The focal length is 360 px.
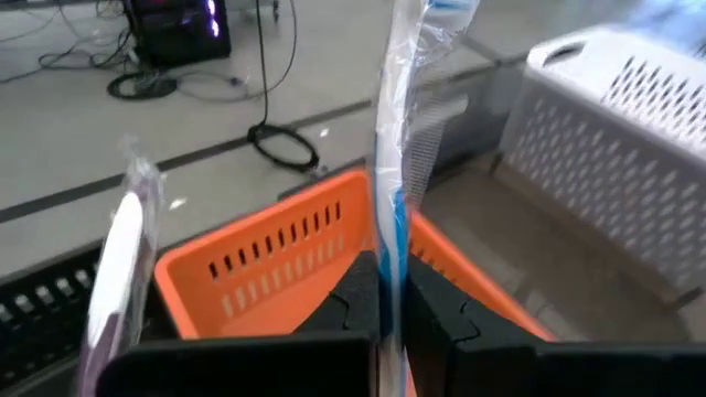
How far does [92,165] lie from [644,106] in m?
1.727

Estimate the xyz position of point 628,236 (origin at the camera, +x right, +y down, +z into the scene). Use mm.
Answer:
(179, 23, 233)

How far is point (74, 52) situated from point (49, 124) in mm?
730

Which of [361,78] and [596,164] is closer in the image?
[596,164]

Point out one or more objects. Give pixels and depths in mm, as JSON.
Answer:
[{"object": "orange bin", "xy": [276, 248], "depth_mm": 180}, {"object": "wrapped brush", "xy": [394, 143], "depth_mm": 88}]

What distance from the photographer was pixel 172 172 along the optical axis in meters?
1.429

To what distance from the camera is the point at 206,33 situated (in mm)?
2023

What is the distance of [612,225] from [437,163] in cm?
12.4

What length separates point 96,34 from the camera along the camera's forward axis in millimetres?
2166

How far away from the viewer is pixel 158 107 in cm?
172.9

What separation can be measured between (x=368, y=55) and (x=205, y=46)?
0.989 m

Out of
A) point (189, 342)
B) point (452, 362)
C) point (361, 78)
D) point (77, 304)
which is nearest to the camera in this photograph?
point (189, 342)

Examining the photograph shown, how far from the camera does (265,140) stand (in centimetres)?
152.1

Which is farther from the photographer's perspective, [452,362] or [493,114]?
[493,114]

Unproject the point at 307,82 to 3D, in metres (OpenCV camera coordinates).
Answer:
(-0.274, -0.673, 2.003)

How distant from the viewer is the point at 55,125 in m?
1.578

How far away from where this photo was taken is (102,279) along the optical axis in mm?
132

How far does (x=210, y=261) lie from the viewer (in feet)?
0.516
